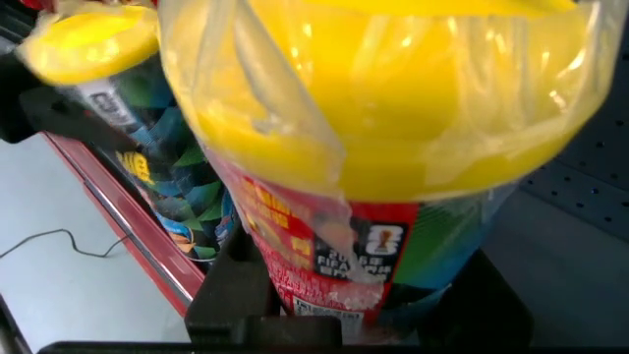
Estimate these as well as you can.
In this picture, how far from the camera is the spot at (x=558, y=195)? approximately 0.330 m
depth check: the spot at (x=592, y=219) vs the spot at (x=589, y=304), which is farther the spot at (x=592, y=219)
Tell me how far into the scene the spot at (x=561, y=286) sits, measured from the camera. approximately 0.280 m
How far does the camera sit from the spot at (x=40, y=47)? approximately 0.145 m
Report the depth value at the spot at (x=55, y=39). approximately 0.145 m
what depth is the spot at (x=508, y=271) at approximately 0.288 m
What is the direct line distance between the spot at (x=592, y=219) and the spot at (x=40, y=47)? approximately 0.451 m
